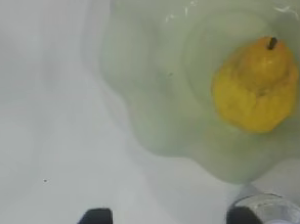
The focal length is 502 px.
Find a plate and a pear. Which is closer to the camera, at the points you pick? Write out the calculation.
Plate: at (136, 48), depth ≈ 42.7 cm
Pear: at (255, 86), depth ≈ 36.8 cm
Compare the depths: 36.8 < 42.7
Answer: pear
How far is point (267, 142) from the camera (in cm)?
40.0
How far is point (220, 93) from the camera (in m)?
0.39
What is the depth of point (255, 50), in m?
0.36
